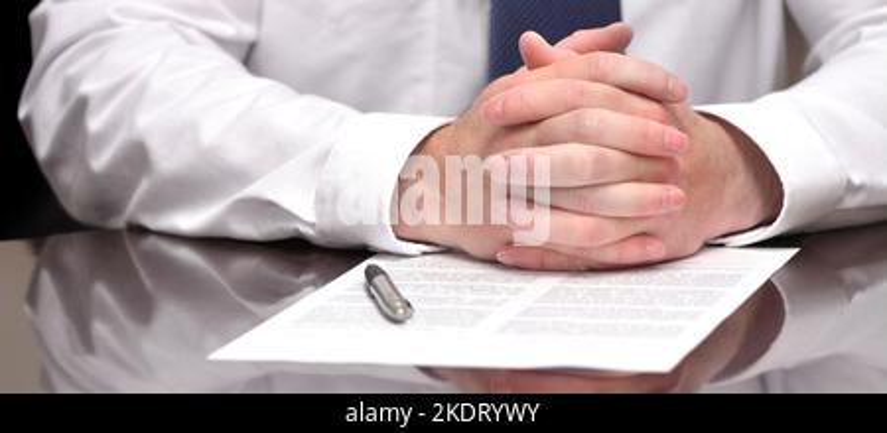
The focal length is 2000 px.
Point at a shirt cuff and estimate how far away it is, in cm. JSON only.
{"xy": [789, 164], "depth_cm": 123.6}
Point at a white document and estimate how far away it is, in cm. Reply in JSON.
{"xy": [515, 315], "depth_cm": 105.7}
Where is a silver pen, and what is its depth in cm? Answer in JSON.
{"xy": [387, 296], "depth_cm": 107.9}
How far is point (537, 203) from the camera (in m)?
1.171
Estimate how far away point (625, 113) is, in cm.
118.0
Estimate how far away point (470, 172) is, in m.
1.208
